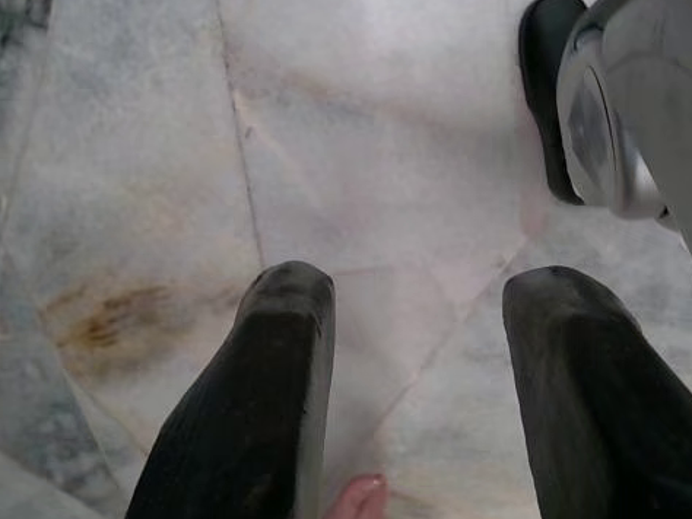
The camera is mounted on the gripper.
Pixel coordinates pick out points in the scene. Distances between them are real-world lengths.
### From the point at (91,321), how far is the point at (615,382)? Round it. Say it as you would aloud.
Twenty-seven inches

### depth from camera for the point at (459,397)
Round it. Say it as you would aloud.
Twenty-seven inches

### Please report the distance between the lens and the point at (137,53). Round it. Say it as you would aloud.
Twenty-three inches

### Estimate how far from the lens the point at (209,72) is. Round it. Say it as you would aloud.
Twenty-three inches

### In three-dimensional space, how far apart are the point at (209,72) and the point at (459,397)? Round it. Say it as you would aloud.
Seventeen inches

### Can you estimate how far the point at (76,130) is from the point at (137,53)? Round it. Say it as you would aloud.
Four inches

### The point at (615,382) vs the point at (91,321): is the first one nearer the camera? Return a boolean.
True

### What's the range from the camera to the point at (76,130)? Round it. Say it as you would aloud.
Twenty-four inches

